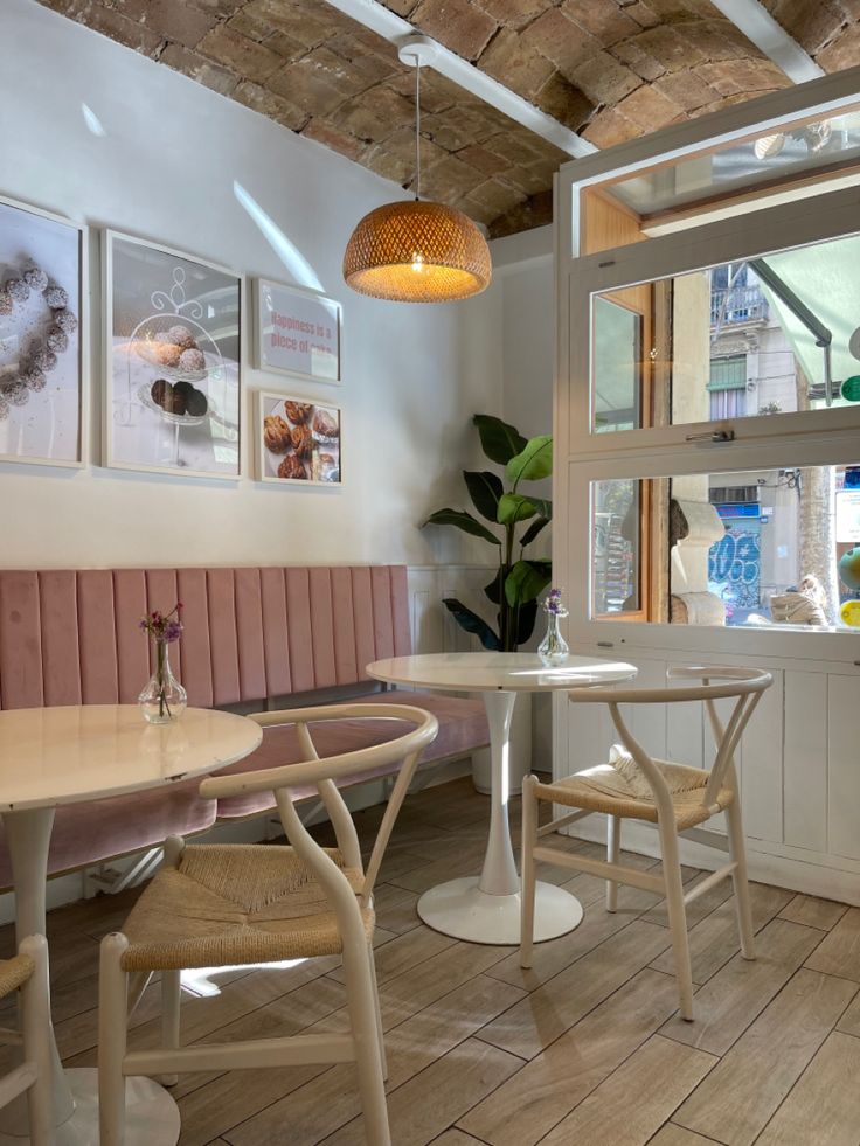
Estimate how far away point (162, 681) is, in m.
1.862
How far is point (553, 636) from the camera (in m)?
2.807
